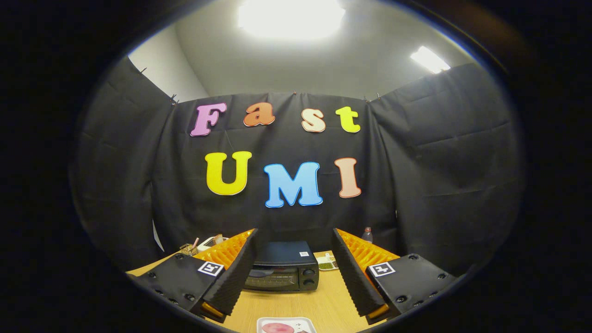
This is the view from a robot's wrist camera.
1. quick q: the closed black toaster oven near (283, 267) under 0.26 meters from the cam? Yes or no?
No
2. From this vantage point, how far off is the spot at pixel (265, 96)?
About 1.145 meters
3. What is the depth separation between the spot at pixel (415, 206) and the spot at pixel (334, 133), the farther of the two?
About 0.411 meters
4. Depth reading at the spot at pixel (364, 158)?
About 1.074 meters
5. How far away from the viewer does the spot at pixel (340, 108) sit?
About 1.196 meters
